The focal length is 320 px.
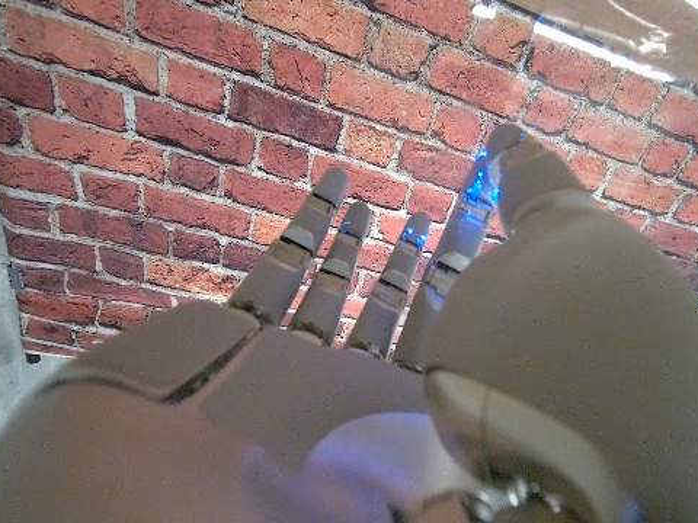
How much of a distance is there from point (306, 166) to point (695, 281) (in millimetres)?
976

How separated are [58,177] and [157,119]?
0.206m

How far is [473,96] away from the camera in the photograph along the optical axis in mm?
543

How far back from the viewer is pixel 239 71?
0.545m

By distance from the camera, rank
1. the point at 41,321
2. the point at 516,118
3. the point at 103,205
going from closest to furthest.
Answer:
the point at 516,118 → the point at 103,205 → the point at 41,321

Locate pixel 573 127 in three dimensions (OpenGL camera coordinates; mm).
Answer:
(418, 231, -563)

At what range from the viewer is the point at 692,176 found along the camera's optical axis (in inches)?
23.64

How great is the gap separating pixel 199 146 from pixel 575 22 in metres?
0.630

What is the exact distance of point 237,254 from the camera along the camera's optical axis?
691 mm

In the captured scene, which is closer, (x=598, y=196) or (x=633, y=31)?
(x=633, y=31)

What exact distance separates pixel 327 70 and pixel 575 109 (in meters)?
0.442

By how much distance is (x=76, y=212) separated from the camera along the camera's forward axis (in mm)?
653

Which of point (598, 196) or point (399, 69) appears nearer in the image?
point (399, 69)

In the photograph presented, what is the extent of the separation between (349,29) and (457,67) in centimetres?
18.0

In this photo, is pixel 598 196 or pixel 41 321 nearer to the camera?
pixel 598 196

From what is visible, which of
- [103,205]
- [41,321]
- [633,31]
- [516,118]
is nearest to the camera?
[633,31]

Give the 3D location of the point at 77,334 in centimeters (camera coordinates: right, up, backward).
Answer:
(-59.0, -15.2, -78.4)

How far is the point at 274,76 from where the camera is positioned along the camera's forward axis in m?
0.544

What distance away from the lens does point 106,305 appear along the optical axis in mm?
749

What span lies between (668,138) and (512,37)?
381 millimetres

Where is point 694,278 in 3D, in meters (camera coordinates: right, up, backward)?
(0.867, -0.038, -0.715)

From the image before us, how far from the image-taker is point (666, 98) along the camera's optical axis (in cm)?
53.7

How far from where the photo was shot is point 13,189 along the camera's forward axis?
63.3cm
